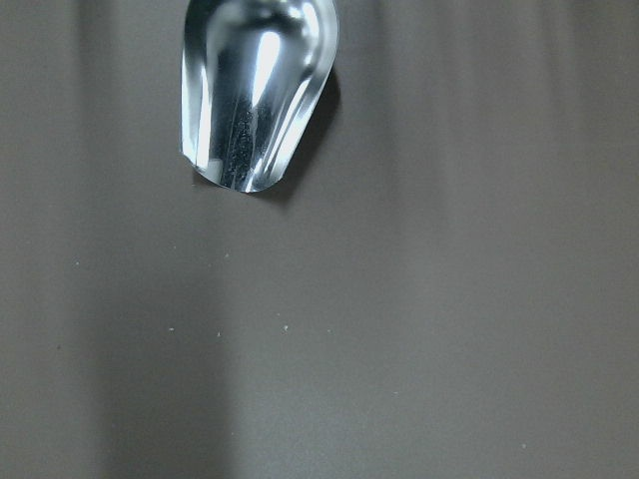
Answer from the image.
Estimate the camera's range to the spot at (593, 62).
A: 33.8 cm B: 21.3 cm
A: 33.8 cm
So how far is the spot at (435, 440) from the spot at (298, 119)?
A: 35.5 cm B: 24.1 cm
B: 24.1 cm
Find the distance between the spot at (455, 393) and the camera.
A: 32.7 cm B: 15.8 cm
A: 32.7 cm
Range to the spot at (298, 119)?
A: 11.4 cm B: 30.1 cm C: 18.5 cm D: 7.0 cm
B: 30.1 cm
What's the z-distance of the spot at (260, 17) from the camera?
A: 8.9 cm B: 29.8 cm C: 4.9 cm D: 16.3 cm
B: 29.8 cm
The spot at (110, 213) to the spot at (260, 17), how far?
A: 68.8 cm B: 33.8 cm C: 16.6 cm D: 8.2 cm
C: 16.6 cm
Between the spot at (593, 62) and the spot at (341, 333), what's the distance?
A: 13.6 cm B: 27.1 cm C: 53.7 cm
B: 27.1 cm
